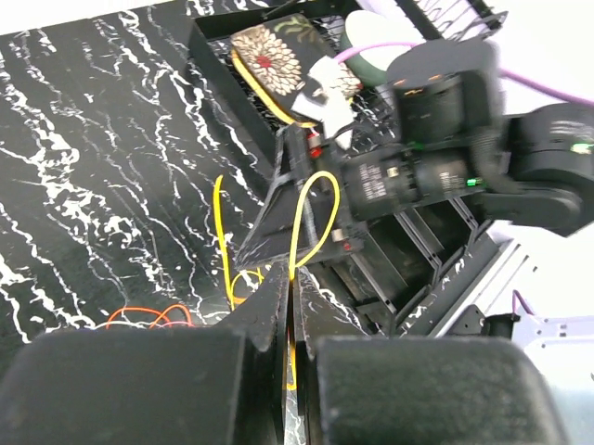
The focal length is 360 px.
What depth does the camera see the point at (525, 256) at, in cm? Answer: 76.7cm
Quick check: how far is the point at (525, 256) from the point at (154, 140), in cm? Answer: 76.2cm
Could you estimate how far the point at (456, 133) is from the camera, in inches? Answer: 9.7in
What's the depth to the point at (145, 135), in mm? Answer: 531mm
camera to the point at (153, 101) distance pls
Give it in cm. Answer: 55.5cm
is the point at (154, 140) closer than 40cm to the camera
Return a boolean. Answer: false
